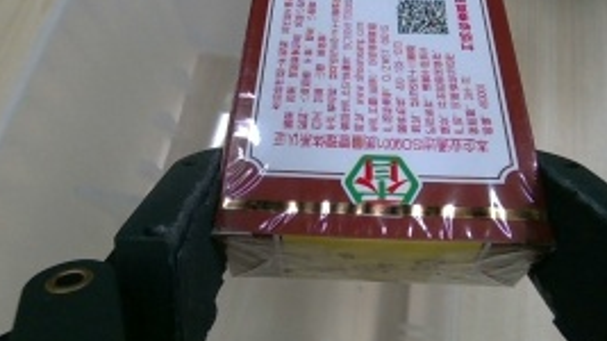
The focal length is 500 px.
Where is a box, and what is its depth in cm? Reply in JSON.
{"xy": [380, 189], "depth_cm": 8.6}
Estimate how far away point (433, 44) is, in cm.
10.3
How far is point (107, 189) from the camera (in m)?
0.201
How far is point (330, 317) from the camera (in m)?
0.208
